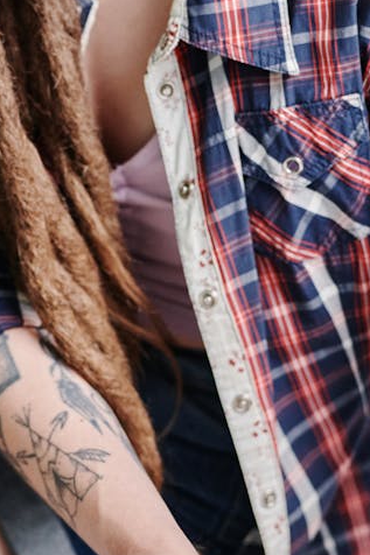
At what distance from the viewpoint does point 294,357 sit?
4.25 ft

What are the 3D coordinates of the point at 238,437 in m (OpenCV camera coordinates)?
(0.04, 0.13, 1.26)

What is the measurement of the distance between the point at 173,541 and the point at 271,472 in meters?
0.16

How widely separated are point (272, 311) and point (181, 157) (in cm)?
15

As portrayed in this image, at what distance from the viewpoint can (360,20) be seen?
1.19m

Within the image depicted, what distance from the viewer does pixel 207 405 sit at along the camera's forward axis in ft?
4.52

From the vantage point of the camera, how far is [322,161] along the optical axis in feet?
4.01

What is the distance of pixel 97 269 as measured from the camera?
129 cm

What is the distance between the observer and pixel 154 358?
4.58 feet

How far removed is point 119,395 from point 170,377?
13cm

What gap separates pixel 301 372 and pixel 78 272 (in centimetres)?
21

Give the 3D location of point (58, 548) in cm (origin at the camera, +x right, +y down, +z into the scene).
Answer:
(-11, 23, 132)

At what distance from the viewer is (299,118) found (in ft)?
4.00

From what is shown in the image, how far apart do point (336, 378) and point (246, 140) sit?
23cm

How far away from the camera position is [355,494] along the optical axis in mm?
1392

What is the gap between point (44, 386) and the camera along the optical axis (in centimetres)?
124

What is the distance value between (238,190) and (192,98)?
0.08 meters

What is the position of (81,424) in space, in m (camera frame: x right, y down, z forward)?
(-0.08, 0.12, 1.22)
